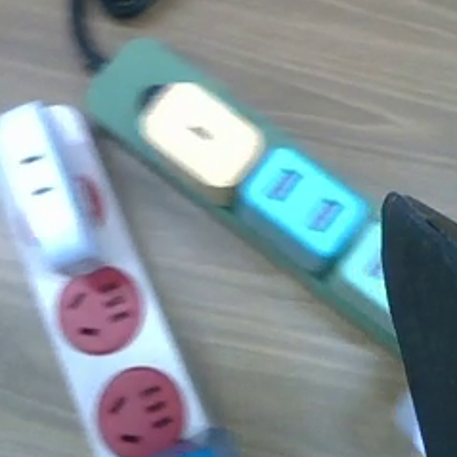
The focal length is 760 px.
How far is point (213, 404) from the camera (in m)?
0.327
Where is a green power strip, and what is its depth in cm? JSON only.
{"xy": [343, 276], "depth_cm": 26.7}
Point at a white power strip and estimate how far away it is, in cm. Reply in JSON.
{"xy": [138, 406], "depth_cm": 29.9}
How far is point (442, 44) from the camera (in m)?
0.368
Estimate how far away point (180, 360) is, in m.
0.333
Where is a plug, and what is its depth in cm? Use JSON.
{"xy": [211, 144], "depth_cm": 28.1}
